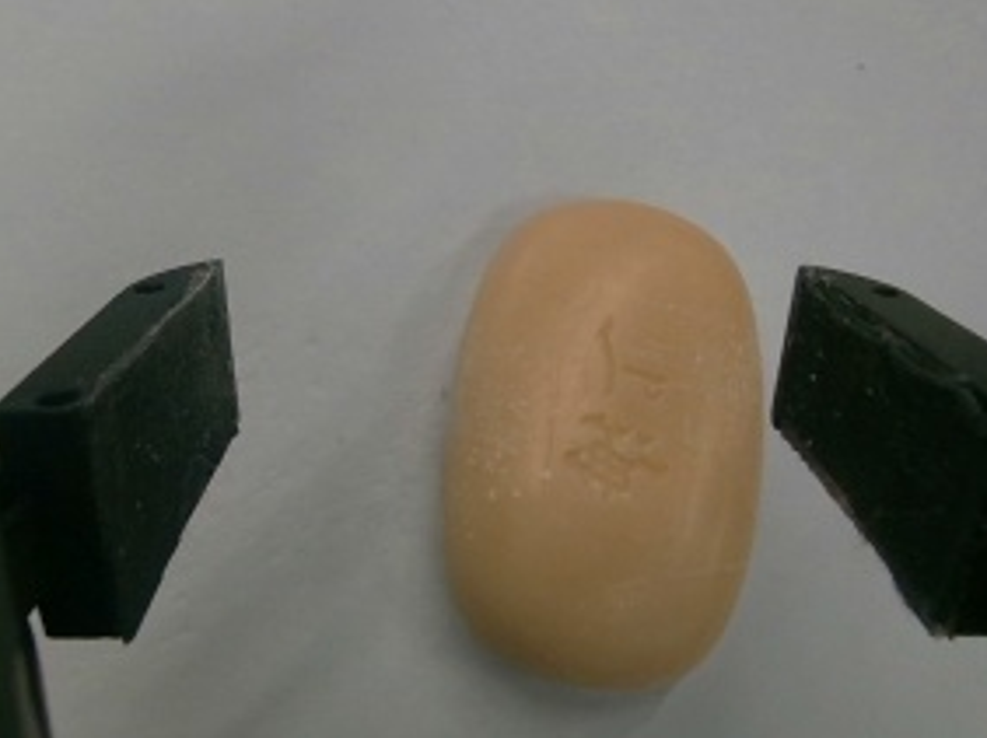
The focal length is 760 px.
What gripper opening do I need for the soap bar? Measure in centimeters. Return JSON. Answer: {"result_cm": 6}
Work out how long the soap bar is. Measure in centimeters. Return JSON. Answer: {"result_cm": 9}
